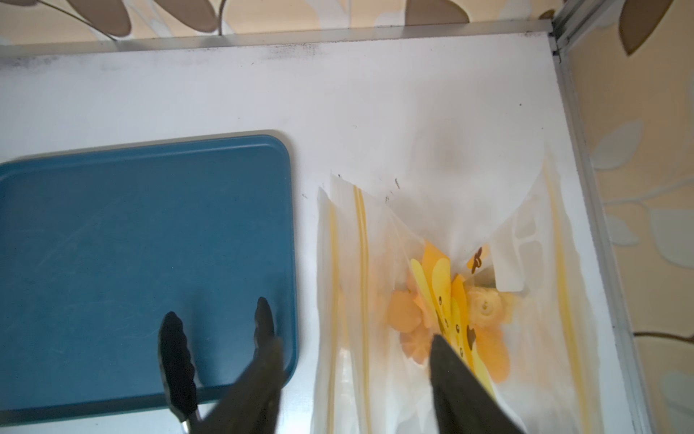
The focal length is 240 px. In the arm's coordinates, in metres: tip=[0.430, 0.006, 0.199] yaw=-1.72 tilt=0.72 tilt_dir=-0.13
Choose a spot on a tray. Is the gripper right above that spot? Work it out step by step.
Tray: at (131, 225)
Going straight down, the gripper lands at: (355, 306)
Error right in the picture ≈ -0.269 m
Error up in the picture ≈ 0.082 m
Picture right, in the arm's axes = (cos(yaw), sin(yaw)) = (cos(-1.72), sin(-1.72)) = (-0.149, -0.989)
Picture up, in the arm's axes = (-sin(yaw), cos(yaw)) = (0.989, -0.149)
Move = error right × picture right + error up × picture up = -0.269 × (-0.149, -0.989) + 0.082 × (0.989, -0.149) = (0.121, 0.254) m
New position = tip + move = (0.430, 0.006) + (0.121, 0.254) = (0.551, 0.260) m
Length of the move = √(0.121² + 0.254²) = 0.281 m
Lined up (within 0.02 m)? 0.281 ≥ 0.02, so no
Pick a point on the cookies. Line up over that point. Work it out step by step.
Cookies: at (404, 315)
Going straight down, the gripper lands at: (355, 306)
Error right in the picture ≈ 0.054 m
Error up in the picture ≈ -0.008 m
Picture right, in the arm's axes = (cos(yaw), sin(yaw)) = (cos(-1.72), sin(-1.72)) = (-0.149, -0.989)
Picture up, in the arm's axes = (-sin(yaw), cos(yaw)) = (0.989, -0.149)
Move = error right × picture right + error up × picture up = 0.054 × (-0.149, -0.989) + (-0.008) × (0.989, -0.149) = (-0.016, -0.052) m
New position = tip + move = (0.430, 0.006) + (-0.016, -0.052) = (0.414, -0.046) m
Length of the move = √((-0.016)² + (-0.052)²) = 0.054 m
Lined up before moving (within 0.02 m)? 0.054 ≥ 0.02, so no
